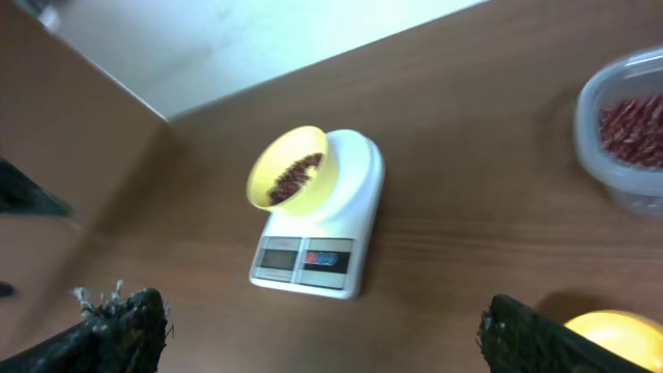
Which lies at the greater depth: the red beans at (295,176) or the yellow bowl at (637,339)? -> red beans
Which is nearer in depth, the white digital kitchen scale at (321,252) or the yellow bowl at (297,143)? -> white digital kitchen scale
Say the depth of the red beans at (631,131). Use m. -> 0.252
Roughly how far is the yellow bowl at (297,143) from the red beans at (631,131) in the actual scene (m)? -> 0.332
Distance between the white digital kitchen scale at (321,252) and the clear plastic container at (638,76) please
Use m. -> 0.316
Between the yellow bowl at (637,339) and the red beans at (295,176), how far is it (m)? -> 0.351
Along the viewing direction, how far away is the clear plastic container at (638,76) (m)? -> 0.249
